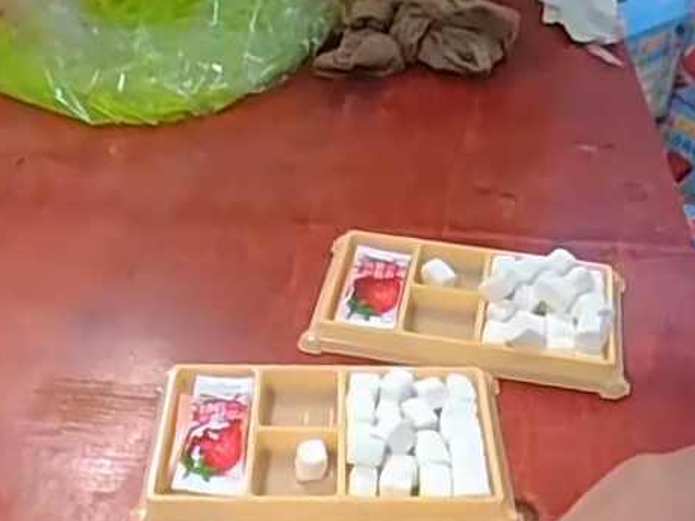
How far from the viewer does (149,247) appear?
44.7 centimetres

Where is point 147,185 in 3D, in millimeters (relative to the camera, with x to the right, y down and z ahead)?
(-108, -40, 491)

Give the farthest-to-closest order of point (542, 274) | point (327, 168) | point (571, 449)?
point (327, 168) > point (542, 274) > point (571, 449)

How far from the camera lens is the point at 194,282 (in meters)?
0.425

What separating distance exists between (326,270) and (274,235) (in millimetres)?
37

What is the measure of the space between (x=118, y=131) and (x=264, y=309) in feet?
0.597

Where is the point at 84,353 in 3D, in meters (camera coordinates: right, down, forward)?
(-0.114, 0.041, 0.389)

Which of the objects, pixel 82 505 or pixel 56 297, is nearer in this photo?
pixel 82 505

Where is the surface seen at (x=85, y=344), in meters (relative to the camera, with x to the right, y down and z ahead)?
(-0.115, 0.037, 0.394)

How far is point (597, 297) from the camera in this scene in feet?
1.317

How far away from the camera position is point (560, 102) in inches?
22.45

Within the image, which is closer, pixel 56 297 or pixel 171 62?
pixel 56 297

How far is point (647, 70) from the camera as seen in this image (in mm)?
1076

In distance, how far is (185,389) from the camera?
362mm

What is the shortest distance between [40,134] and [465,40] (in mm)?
267

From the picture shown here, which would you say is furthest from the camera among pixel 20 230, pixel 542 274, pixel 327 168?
pixel 327 168

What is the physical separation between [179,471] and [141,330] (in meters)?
0.089

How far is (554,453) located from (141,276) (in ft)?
0.676

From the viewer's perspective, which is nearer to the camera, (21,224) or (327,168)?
(21,224)

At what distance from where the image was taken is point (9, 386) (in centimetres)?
37.3

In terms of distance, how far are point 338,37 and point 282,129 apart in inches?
3.33

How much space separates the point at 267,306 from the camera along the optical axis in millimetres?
418

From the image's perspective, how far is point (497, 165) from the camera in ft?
1.679
